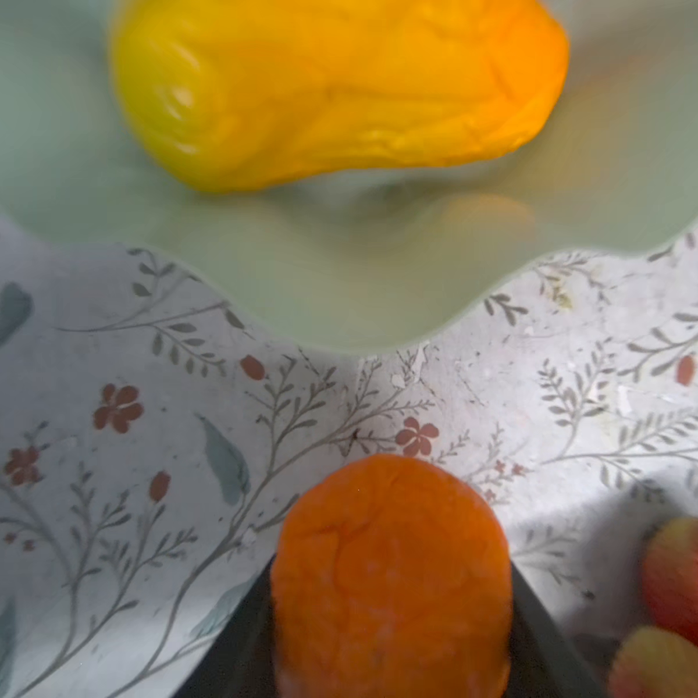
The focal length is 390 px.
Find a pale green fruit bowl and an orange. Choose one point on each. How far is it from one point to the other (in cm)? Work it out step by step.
Pale green fruit bowl: at (23, 83), depth ≈ 8.9 cm
Orange: at (392, 563), depth ≈ 7.4 cm
Difference across the image ≈ 12.6 cm
Depth difference = 8.9 - 7.4 = 1.5 cm
Straight-line distance = sqrt(difference across the image^2 + depth difference^2) = sqrt(12.6^2 + 1.5^2) = 12.7 cm
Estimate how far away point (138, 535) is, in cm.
13.4
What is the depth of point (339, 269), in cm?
9.8
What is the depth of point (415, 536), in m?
0.077
